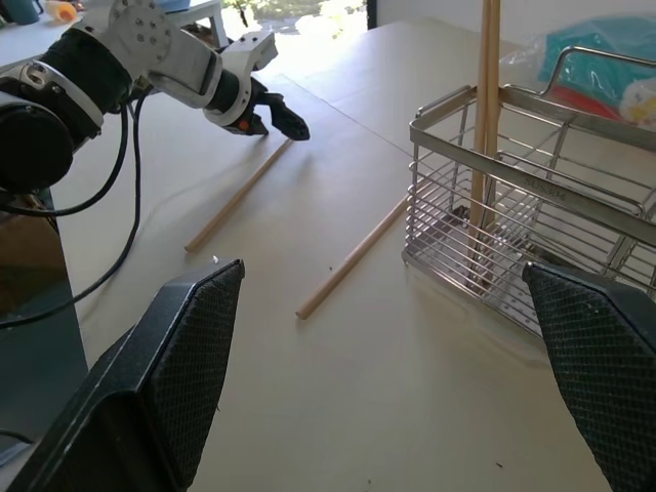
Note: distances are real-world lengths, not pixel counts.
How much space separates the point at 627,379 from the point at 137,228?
454mm

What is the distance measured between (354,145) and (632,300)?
48.4cm

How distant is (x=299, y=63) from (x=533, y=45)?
406 mm

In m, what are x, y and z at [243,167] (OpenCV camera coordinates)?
(-0.101, -0.101, 0.512)

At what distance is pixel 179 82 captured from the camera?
383 millimetres

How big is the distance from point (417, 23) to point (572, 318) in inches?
37.32

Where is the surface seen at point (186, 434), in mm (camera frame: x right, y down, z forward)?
(-23, 31, 67)

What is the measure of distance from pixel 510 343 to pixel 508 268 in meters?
0.067

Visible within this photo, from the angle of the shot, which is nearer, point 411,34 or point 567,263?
point 567,263

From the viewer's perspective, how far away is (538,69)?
0.527 meters

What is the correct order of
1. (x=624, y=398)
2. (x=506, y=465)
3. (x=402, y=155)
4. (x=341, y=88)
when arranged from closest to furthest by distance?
1. (x=624, y=398)
2. (x=506, y=465)
3. (x=402, y=155)
4. (x=341, y=88)

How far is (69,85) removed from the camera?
289 millimetres

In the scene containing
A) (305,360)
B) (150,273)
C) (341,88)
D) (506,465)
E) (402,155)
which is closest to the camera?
(506,465)

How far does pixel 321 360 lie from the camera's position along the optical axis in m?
0.305

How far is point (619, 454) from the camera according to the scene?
6.7 cm

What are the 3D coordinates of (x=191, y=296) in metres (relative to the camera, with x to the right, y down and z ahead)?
(-0.024, 0.009, 0.074)

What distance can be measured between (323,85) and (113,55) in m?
0.425

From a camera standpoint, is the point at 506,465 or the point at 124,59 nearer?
the point at 506,465

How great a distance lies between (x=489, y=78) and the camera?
0.265 m

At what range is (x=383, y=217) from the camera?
1.379ft

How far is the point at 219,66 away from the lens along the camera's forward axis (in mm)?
408

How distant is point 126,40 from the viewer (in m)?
0.320
